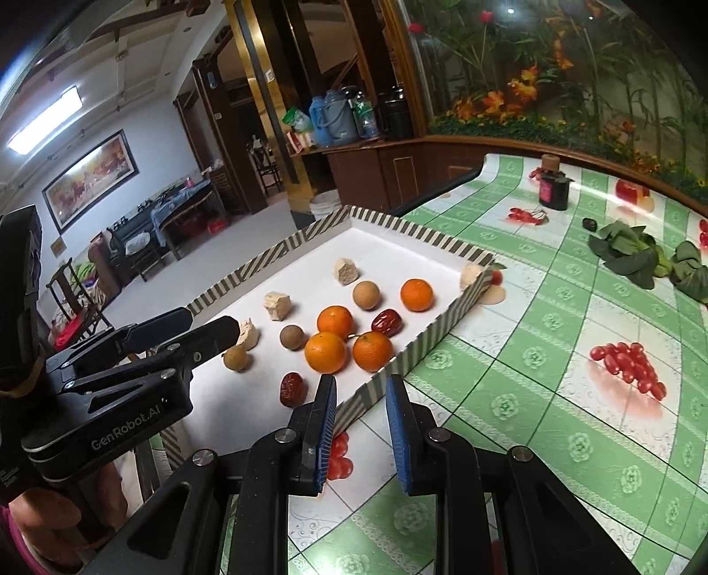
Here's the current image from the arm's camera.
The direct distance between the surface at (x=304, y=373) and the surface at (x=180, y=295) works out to 2.544 m.
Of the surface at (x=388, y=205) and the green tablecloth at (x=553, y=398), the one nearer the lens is the green tablecloth at (x=553, y=398).
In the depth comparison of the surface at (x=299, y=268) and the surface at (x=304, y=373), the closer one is the surface at (x=304, y=373).
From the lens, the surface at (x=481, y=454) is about 0.070 m away.
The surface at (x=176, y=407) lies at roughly 0.084 m from the camera.
